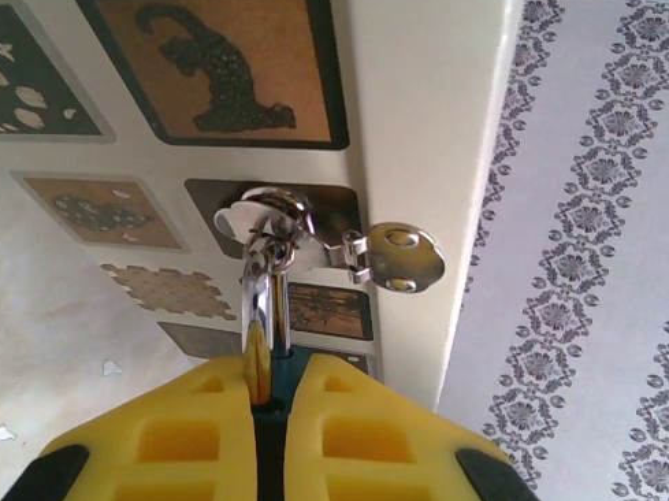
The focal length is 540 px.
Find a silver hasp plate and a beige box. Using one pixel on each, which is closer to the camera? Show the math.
Silver hasp plate: at (404, 259), depth ≈ 7.6 cm
Beige box: at (412, 25), depth ≈ 4.4 cm
Comparison: 4.4 < 7.6
Closer to the camera: beige box
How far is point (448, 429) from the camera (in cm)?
6.8
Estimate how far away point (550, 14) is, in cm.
68.2
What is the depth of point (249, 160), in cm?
6.8
